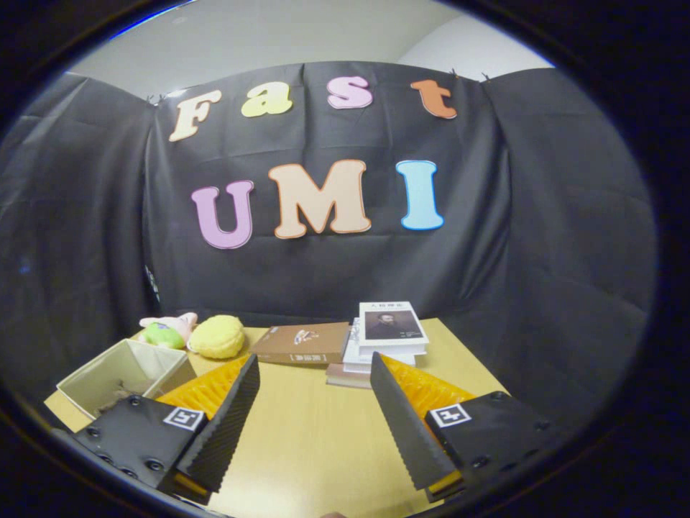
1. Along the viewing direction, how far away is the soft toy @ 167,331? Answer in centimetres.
It's roughly 54.8 centimetres from the lens.
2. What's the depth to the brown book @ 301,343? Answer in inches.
23.3 inches from the camera.
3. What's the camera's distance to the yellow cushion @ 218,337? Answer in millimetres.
558 millimetres from the camera.
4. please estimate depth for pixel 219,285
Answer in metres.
About 0.971 metres from the camera.
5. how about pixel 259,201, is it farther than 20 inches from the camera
yes
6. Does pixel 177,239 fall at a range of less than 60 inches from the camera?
yes
